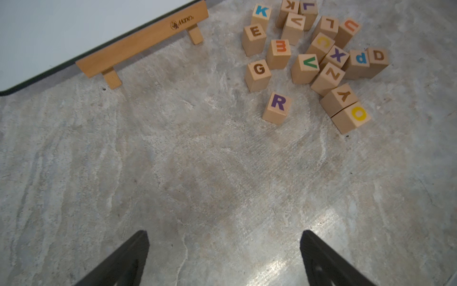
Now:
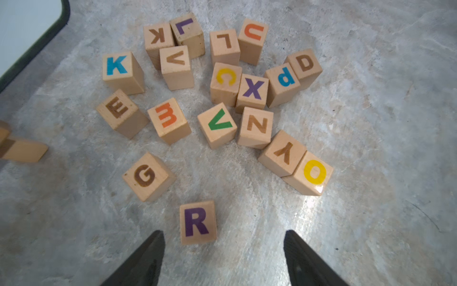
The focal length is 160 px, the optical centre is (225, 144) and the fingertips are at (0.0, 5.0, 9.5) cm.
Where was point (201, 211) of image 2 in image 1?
[283, 99]
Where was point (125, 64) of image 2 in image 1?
[267, 12]
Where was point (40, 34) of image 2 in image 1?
out of view
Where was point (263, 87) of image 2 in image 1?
[344, 57]
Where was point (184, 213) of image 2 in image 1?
[274, 95]
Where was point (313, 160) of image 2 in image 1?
[360, 107]
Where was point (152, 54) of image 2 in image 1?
[282, 15]
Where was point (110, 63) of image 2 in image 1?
[258, 8]
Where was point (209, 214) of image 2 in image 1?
[287, 102]
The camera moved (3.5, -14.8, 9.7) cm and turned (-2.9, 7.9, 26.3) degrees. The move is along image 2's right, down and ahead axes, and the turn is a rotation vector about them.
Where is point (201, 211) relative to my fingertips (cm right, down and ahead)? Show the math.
In image 1: (283, 99)
Lens distortion: small
Corrected for the turn = (283, 99) rotated by (2.9, -7.9, -26.3) degrees = (234, 76)
Disparity in y = 76 − 211 = -135 px
Pixels from centre = 76 − 144 = -68 px
Depth = (focal length × move down − pixels from centre × move ahead) / disparity = (160 × (-14.8) − (-68) × 9.7) / (-135) = (-2368 − (-659.6)) / (-135) = -1708.4 / (-135) = 12.7 cm
Right of the camera ≈ -1.9 cm
Down from the camera ≈ 4.9 cm
From the fingertips = (right, down, depth) − fingertips = (-1.9, 4.9, 12.7) − (0.0, 5.0, 9.5) = (-1.9, -0.1, 3.2) cm
Between the fingers? no
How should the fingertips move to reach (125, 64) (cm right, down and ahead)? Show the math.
In image 1: (267, 12)
Lens distortion: small, but non-square pixels can throw off triangulation
Estimated depth ≈ 16.7 cm
Right of the camera ≈ -10.4 cm
Down from the camera ≈ -7.8 cm
From the fingertips = (right, down, depth) − fingertips = (-10.4, -7.8, 16.7) − (0.0, 5.0, 9.5) = (-10.4, -12.8, 7.2) cm
Between the fingers? no
